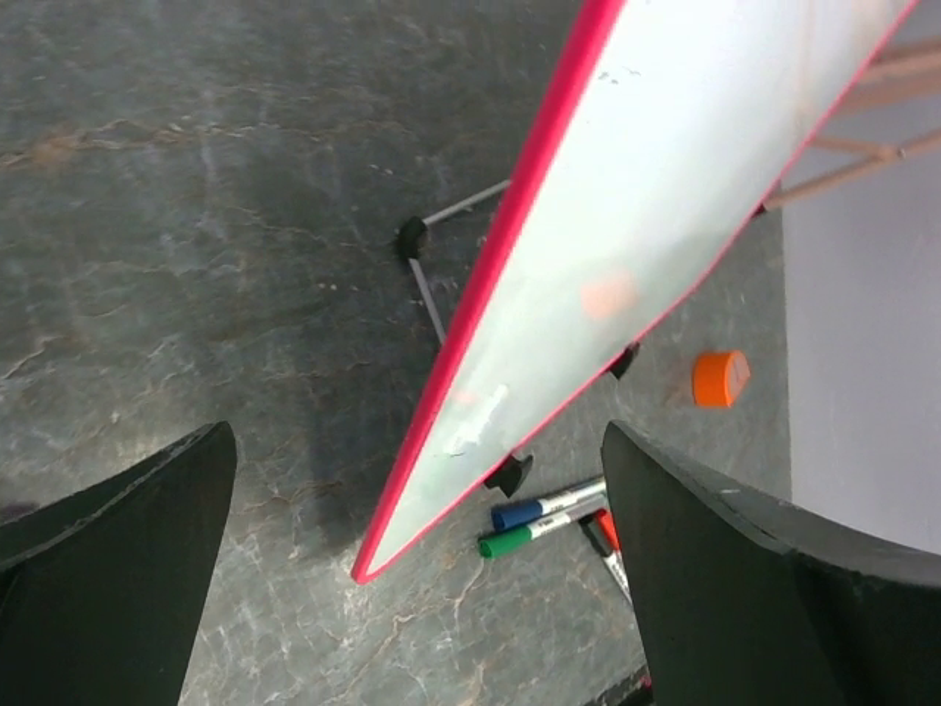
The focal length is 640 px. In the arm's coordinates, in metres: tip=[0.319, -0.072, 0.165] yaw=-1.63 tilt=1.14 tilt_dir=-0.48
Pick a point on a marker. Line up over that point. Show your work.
Marker: at (509, 515)
Going straight down, the gripper lands at: (169, 428)
Gap right in the image ≈ 0.214 m
Gap up in the image ≈ -0.056 m
Image right, in the arm's axes = (cos(yaw), sin(yaw)) = (cos(-1.63), sin(-1.63)) = (-0.059, -0.998)
Image up, in the arm's axes = (-sin(yaw), cos(yaw)) = (0.998, -0.059)
Move = gap right · image right + gap up · image up = 0.214 · (-0.059, -0.998) + (-0.056) · (0.998, -0.059) = (-0.069, -0.210) m
New position = tip + move = (0.319, -0.072) + (-0.069, -0.210) = (0.250, -0.282) m
Length of the move = √((-0.069)² + (-0.210)²) = 0.221 m
Lined up already (within 0.02 m)? 0.221 ≥ 0.02, so no
